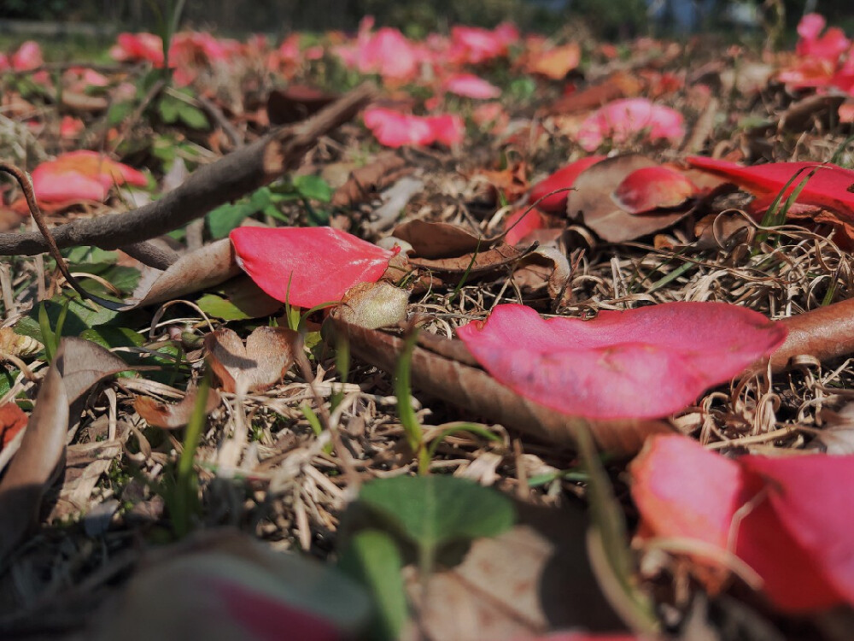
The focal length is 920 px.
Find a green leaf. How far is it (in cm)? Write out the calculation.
Location: (437, 510)
Opposite edges: (360, 502), (512, 519)
Size in the image = sqrt((512 - 360)^2 + (519 - 502)^2) = 153 px
Actual size: about 2.1 cm
Depth = focal length * actual size / size in the image = 920 * 2.1 / 153 = 12.6 cm
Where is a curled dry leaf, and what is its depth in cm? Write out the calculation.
Location: (490, 393)
Opposite edges: (334, 326), (639, 447)
Size in the image = sqrt((639 - 334)^2 + (447 - 326)^2) = 328 px
Actual size: about 5.5 cm
Depth = focal length * actual size / size in the image = 920 * 5.5 / 328 = 15.4 cm
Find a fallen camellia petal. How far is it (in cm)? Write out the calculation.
Location: (621, 354)
Opposite edges: (477, 359), (782, 341)
Size in the image = sqrt((782 - 477)^2 + (359 - 341)^2) = 306 px
Actual size: about 5.0 cm
Depth = focal length * actual size / size in the image = 920 * 5.0 / 306 = 15.0 cm
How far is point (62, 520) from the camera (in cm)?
15.5
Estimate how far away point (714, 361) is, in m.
0.146
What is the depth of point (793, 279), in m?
0.206
